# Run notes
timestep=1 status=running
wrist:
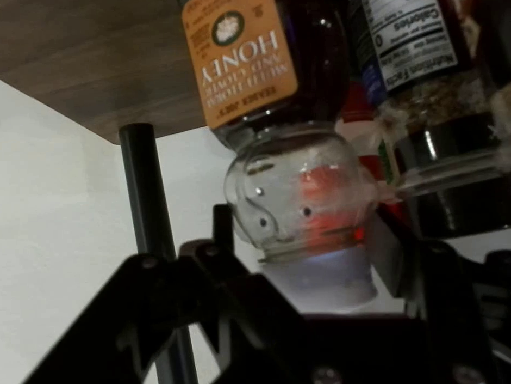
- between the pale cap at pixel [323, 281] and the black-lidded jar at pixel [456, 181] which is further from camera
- the black-lidded jar
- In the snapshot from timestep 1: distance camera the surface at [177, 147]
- 452 millimeters
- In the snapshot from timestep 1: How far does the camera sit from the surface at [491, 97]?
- 112 millimeters
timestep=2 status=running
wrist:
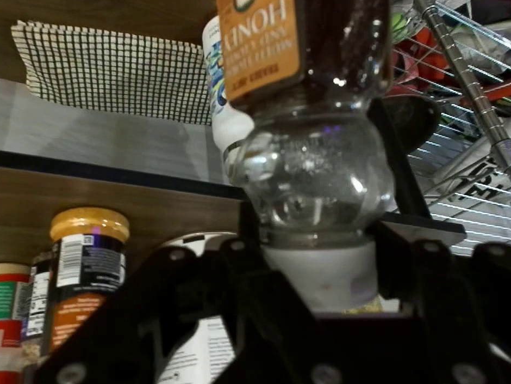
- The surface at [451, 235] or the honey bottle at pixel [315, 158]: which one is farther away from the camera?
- the surface at [451, 235]
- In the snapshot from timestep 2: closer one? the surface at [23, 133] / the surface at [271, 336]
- the surface at [271, 336]
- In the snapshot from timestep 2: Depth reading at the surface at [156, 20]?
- 568 millimeters
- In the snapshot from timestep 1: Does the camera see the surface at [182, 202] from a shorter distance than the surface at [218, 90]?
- no
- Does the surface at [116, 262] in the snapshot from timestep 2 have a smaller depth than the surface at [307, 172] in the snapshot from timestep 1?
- no
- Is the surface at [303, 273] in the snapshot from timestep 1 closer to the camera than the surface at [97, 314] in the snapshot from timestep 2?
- no
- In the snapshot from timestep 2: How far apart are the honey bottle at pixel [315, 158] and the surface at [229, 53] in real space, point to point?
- 52 millimeters
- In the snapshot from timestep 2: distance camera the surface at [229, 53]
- 148 millimeters
